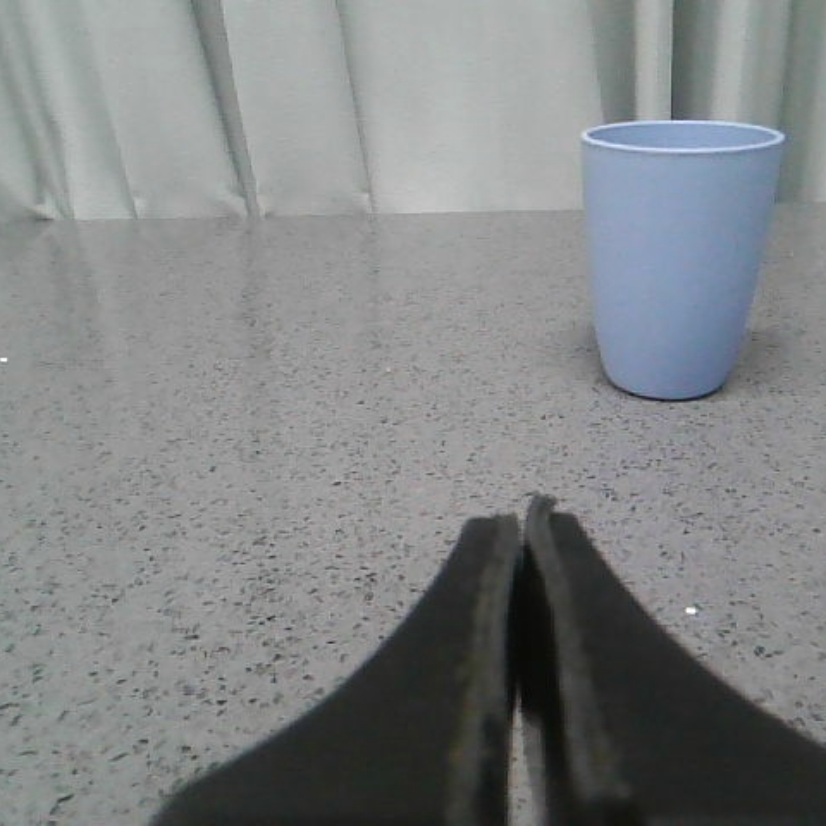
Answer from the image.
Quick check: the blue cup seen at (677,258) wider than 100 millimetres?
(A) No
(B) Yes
(A)
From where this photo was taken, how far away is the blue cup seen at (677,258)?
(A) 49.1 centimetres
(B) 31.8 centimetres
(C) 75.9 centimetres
(B)
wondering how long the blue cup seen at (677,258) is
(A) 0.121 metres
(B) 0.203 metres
(A)
